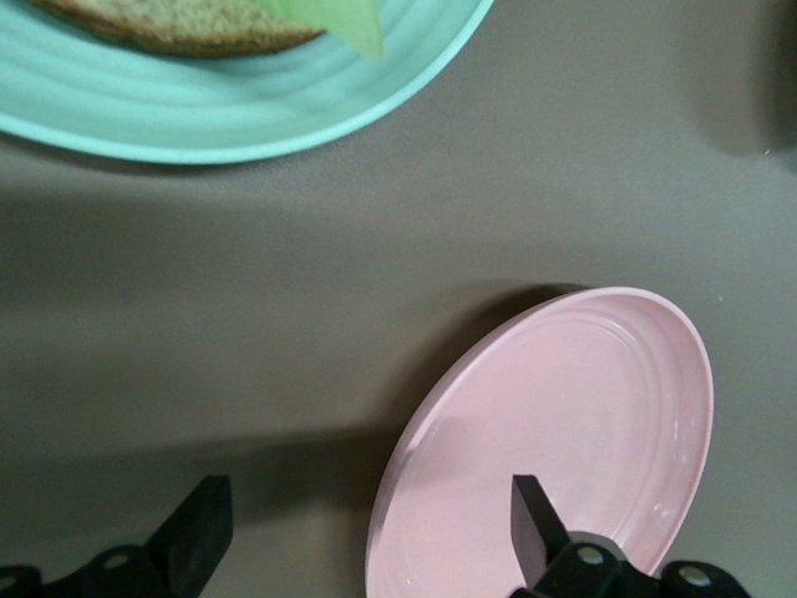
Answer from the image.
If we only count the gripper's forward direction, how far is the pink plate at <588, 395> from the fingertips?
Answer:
Roughly 7.0 centimetres ahead of the tips.
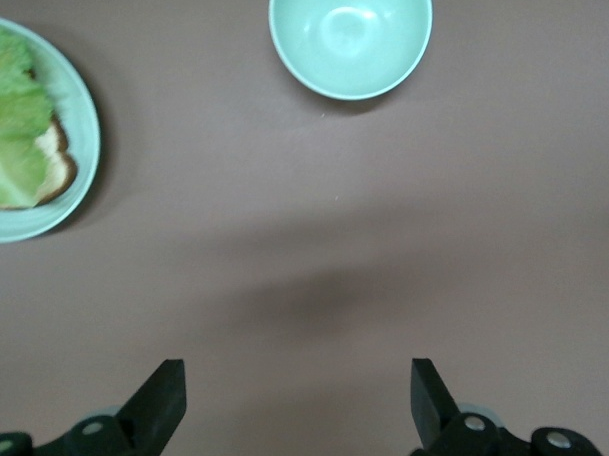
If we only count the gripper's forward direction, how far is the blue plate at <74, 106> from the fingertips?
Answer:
Roughly 21.0 centimetres ahead of the tips.
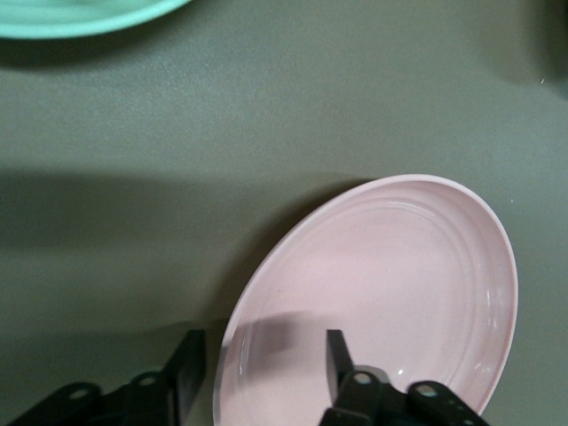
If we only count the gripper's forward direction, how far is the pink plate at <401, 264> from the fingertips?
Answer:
Roughly 3.2 centimetres ahead of the tips.
